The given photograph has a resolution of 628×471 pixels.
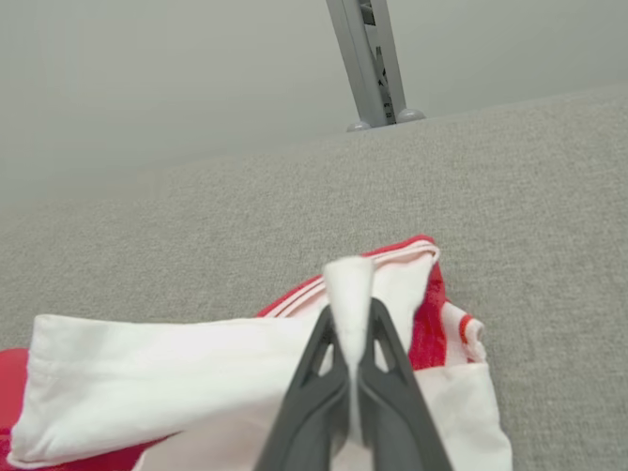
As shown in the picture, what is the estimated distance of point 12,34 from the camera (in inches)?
25.66

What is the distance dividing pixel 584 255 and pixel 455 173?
0.318 ft

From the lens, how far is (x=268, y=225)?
0.912ft

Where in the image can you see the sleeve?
(170,386)

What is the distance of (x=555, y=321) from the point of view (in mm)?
168

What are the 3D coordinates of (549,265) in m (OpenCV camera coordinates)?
(0.100, 0.013, 0.190)

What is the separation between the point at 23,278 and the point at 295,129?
0.430 m

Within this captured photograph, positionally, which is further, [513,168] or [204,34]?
[204,34]

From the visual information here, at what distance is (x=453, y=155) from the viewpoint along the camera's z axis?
288 mm

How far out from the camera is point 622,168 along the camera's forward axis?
8.92 inches

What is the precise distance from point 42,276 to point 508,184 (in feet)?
0.970

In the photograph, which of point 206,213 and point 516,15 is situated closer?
point 206,213

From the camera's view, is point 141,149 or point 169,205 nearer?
point 169,205

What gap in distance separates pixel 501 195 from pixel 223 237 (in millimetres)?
159

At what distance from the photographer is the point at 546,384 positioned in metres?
0.151

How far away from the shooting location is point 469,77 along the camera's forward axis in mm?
591

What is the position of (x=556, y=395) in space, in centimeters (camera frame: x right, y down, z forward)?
(8.1, 5.4, 14.7)

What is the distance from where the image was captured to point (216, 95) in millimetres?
658
